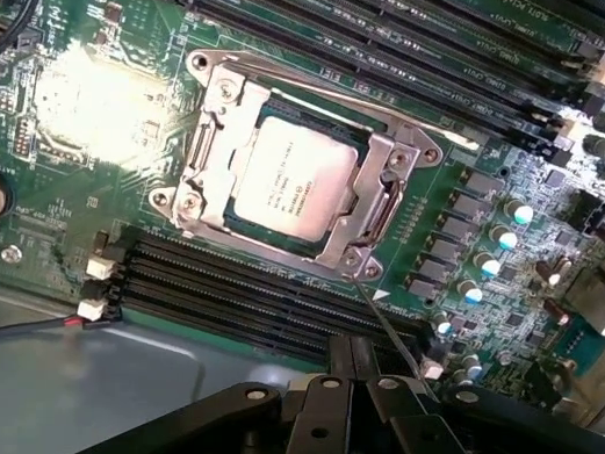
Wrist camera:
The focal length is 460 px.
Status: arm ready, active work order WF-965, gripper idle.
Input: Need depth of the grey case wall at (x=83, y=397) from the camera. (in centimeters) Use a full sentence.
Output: As far as I can tell, the grey case wall at (x=83, y=397) is 16.8 cm from the camera.
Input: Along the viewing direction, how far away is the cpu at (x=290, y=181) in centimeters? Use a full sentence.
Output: As far as I can tell, the cpu at (x=290, y=181) is 17.5 cm from the camera.
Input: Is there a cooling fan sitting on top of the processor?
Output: No, it is uncovered.
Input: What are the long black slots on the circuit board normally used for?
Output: Holding memory modules
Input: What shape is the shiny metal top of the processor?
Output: It is roughly square with rounded corners.
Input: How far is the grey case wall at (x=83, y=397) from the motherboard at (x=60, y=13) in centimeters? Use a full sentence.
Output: Between the grey case wall at (x=83, y=397) and the motherboard at (x=60, y=13), the distance is 13.7 cm.
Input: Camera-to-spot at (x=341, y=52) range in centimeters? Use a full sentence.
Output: The camera depth at the spot at (x=341, y=52) is 16.3 cm.
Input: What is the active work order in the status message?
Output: WF-965
